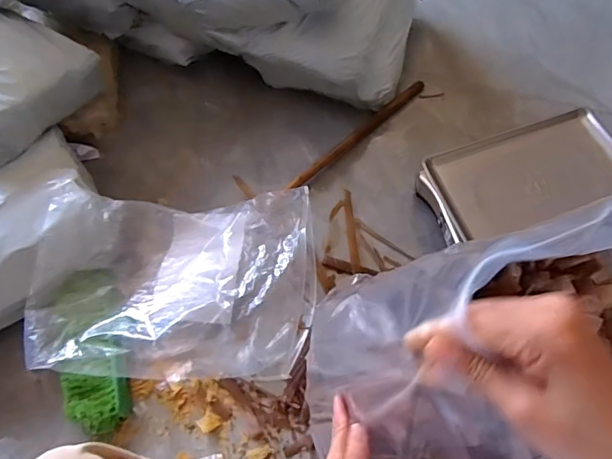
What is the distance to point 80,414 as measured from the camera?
29.76 inches

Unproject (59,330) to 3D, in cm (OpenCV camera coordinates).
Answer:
(-39.7, 16.2, 78.6)

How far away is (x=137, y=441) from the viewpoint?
774mm

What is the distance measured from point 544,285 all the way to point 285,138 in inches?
27.21

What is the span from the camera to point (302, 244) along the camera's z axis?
77.1 centimetres

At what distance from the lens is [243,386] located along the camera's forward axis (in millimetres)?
798

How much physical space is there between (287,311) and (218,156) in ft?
1.26

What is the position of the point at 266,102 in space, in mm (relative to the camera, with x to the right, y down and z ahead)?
(-85, -272, 1033)

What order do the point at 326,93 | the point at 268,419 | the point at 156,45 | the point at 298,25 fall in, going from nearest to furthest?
the point at 268,419
the point at 298,25
the point at 326,93
the point at 156,45

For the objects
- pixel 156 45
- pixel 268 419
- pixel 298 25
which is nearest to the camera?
pixel 268 419

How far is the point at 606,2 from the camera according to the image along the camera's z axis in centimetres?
114.8

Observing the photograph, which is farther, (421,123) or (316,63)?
(421,123)

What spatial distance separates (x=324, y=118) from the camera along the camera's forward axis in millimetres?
1015

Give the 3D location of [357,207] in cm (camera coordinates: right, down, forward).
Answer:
(10.0, -4.3, 91.9)

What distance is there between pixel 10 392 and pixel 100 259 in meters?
0.27

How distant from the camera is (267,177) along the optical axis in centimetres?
99.2

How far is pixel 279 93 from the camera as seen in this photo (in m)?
1.03

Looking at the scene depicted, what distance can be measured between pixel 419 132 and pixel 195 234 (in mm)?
516

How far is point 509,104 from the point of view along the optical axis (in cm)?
101.5

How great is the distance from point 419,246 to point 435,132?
28.3 centimetres

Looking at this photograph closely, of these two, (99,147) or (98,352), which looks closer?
(98,352)

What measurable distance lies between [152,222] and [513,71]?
81.5 cm

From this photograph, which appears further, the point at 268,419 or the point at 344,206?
the point at 344,206
